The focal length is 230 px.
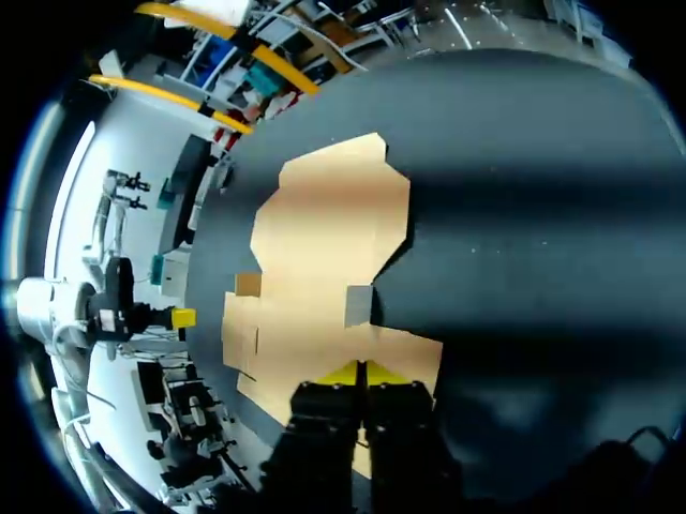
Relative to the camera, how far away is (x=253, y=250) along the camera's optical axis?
1.124ft

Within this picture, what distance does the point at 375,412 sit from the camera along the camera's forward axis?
2.52 inches

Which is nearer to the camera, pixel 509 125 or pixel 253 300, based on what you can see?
pixel 509 125

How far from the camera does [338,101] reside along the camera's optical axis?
0.303 m

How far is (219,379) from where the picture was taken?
0.400 meters

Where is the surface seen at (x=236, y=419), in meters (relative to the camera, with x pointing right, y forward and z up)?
(-1.296, 1.756, -1.525)

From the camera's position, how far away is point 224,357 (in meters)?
0.333

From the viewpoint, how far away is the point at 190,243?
1049mm

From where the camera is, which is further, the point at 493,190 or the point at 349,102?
the point at 349,102

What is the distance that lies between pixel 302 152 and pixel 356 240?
20.8 cm

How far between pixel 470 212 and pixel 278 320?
0.267 metres

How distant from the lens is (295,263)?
28.5cm

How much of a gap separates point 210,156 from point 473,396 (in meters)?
1.600

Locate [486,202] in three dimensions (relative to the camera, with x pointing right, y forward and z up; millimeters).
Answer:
(113, 169, 64)

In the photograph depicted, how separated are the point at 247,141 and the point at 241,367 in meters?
0.572

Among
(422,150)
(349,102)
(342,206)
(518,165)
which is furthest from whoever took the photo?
(349,102)

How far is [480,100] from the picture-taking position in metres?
0.173

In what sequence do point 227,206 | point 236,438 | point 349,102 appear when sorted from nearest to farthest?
1. point 349,102
2. point 227,206
3. point 236,438

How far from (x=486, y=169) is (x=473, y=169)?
13mm

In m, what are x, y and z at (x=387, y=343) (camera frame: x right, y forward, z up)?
(0.027, 0.202, -0.063)

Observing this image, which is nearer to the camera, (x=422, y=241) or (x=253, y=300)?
(x=422, y=241)

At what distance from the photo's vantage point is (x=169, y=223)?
115.1 centimetres

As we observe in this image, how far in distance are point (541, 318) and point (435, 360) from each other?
9.7cm
